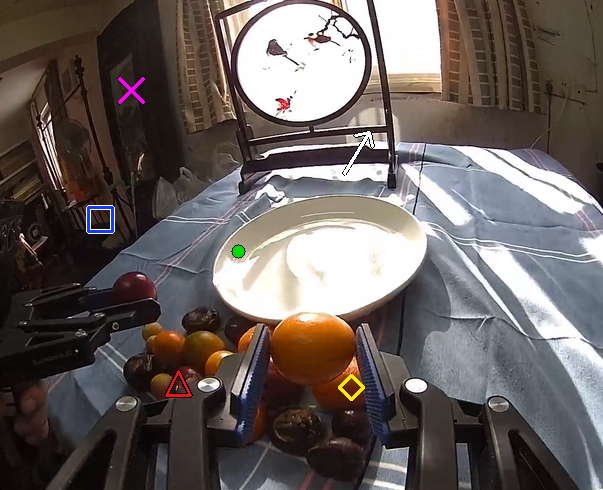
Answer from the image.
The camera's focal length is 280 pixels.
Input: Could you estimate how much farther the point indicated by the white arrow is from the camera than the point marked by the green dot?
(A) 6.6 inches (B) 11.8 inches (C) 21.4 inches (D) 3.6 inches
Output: (A)
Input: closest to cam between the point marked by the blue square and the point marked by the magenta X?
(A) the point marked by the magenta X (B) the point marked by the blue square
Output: (A)
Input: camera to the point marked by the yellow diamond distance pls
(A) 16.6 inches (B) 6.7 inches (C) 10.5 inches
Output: (B)
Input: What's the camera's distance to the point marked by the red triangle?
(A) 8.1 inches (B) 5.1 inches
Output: (A)
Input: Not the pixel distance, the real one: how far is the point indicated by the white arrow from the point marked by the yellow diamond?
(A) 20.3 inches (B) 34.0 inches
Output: (A)
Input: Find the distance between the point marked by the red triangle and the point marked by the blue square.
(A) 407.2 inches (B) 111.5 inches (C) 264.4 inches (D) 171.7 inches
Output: (B)
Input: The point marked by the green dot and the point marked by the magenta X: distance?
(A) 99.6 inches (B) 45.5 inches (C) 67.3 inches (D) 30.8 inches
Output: (C)
